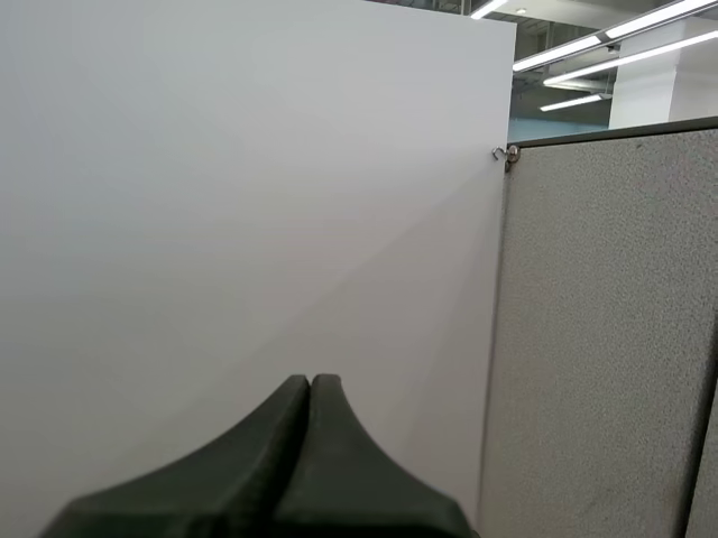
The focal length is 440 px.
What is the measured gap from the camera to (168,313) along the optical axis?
46.7cm

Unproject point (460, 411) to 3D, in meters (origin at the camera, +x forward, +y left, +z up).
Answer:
(0.607, -0.138, -0.194)

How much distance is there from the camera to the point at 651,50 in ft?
12.20

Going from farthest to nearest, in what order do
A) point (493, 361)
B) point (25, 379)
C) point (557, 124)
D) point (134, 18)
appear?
point (557, 124)
point (493, 361)
point (25, 379)
point (134, 18)

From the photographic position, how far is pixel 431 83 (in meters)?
0.50

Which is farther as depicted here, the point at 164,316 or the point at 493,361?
the point at 493,361

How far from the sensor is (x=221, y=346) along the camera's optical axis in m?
0.49

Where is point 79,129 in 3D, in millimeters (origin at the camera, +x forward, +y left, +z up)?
(407, 267, 136)

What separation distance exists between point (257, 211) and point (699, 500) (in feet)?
1.56

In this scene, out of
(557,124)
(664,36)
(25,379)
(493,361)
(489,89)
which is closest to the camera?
(25,379)

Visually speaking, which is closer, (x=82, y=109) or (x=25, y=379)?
(x=82, y=109)

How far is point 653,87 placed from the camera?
372.7cm

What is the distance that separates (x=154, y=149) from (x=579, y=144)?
16.93 inches

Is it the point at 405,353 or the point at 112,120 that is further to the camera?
the point at 405,353

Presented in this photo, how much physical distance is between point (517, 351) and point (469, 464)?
20.0cm

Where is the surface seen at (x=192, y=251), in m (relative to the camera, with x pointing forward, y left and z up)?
(0.460, 0.180, 0.023)

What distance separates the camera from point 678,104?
139.84 inches

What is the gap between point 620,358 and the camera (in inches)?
16.21

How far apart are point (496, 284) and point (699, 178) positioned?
273 mm

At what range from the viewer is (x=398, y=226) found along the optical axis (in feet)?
1.72

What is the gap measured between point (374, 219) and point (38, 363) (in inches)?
15.23

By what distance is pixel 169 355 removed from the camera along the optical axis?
478mm

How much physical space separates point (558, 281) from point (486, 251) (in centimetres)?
10.7
